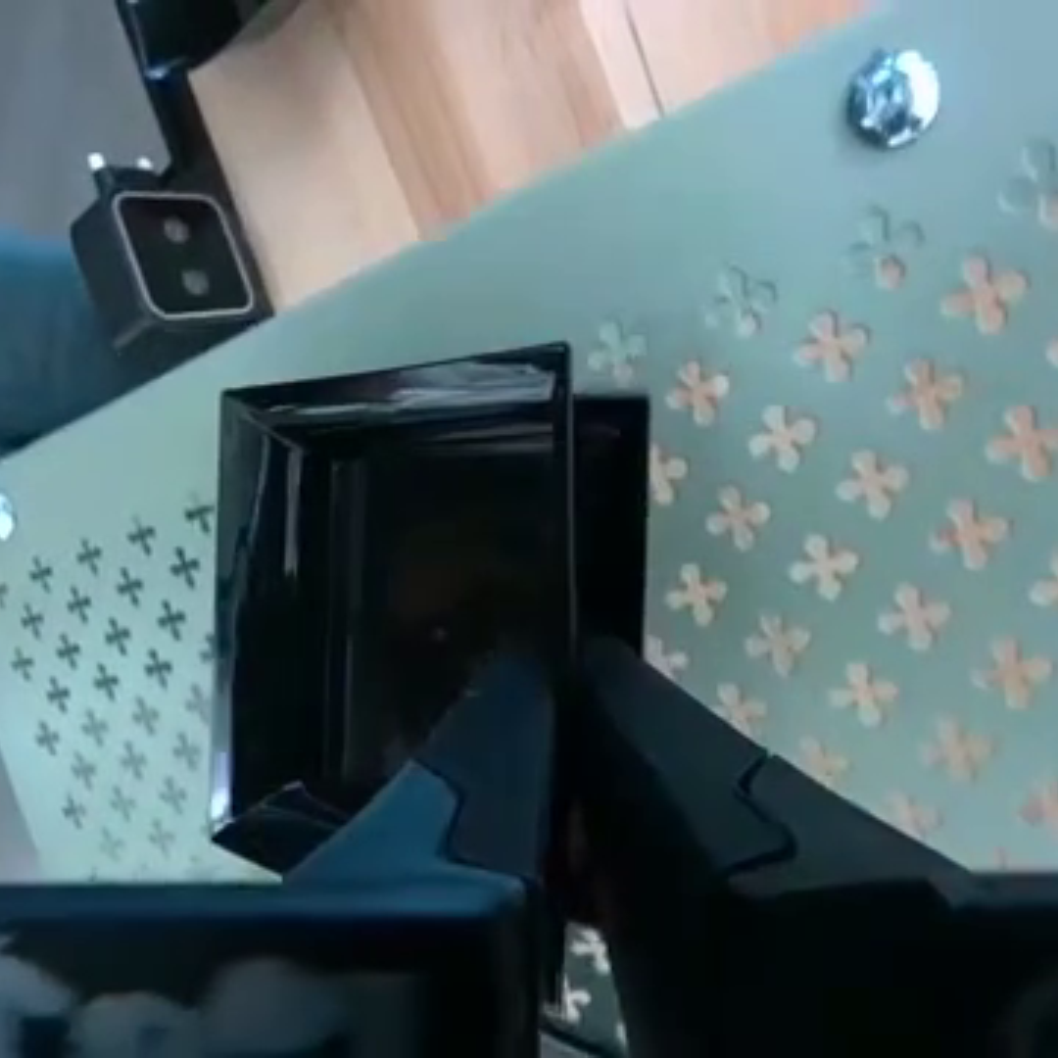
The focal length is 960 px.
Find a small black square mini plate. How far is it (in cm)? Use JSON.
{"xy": [430, 486], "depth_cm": 13.1}
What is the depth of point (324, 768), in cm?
13.8
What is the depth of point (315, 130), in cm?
31.4
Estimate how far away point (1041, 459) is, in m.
0.098
